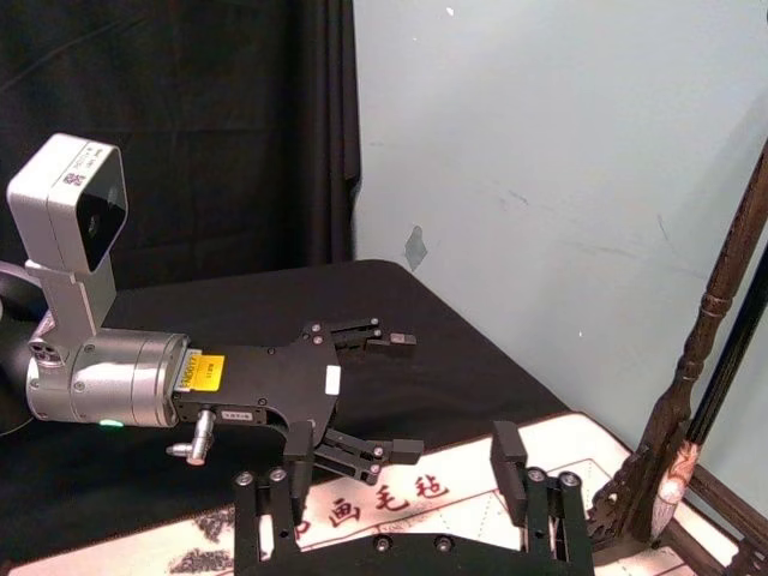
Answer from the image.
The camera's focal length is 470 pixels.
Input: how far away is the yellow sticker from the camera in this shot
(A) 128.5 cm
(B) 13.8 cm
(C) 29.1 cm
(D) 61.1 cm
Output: C
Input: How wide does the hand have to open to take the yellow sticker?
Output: 2.2 cm
